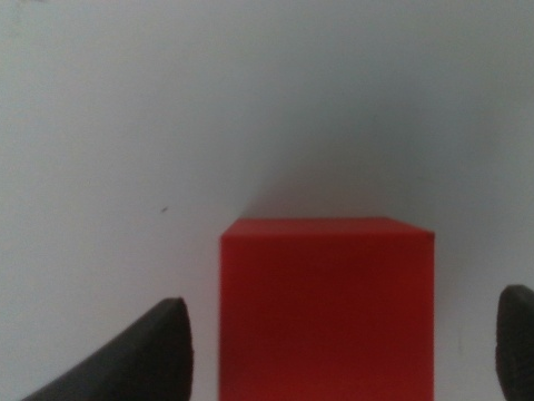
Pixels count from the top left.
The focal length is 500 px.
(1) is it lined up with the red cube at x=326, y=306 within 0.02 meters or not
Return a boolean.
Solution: true
